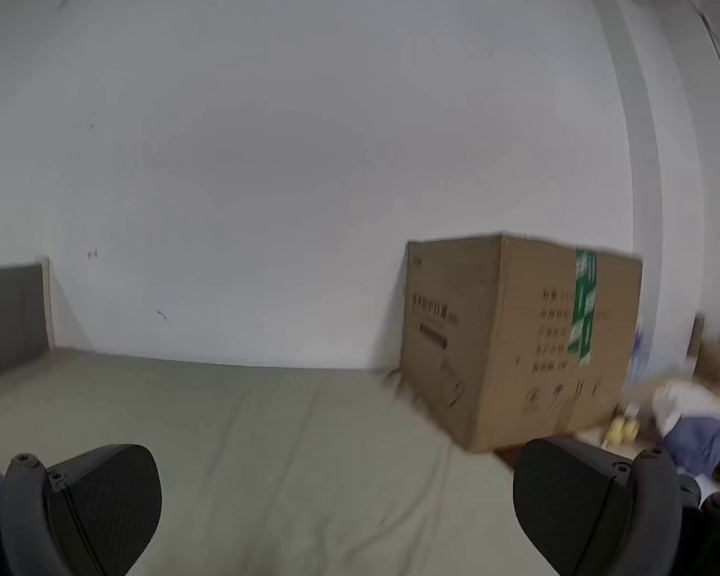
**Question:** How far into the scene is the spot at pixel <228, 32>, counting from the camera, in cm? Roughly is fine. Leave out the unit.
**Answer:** 96

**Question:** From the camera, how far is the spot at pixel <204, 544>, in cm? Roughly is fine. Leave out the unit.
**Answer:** 33

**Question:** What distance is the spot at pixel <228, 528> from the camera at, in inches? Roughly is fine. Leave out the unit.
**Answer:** 15

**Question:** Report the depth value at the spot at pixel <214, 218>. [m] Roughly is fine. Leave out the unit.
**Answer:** 1.05

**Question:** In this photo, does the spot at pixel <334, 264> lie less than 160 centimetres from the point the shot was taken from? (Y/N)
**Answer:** Y

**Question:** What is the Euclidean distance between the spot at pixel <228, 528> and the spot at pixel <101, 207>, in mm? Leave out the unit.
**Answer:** 1205

